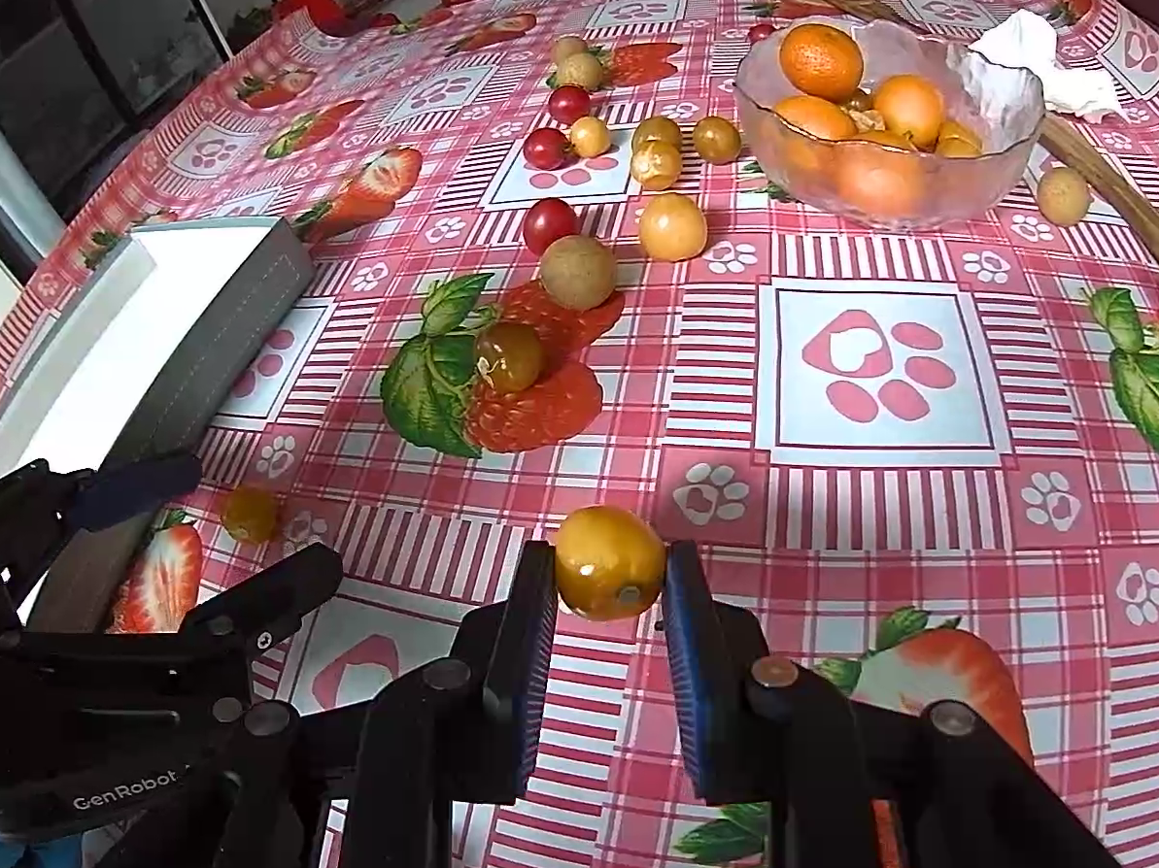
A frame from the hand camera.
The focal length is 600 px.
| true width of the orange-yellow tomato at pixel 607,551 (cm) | 2.1 |
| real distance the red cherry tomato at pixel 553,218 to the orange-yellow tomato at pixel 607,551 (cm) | 14.5 |
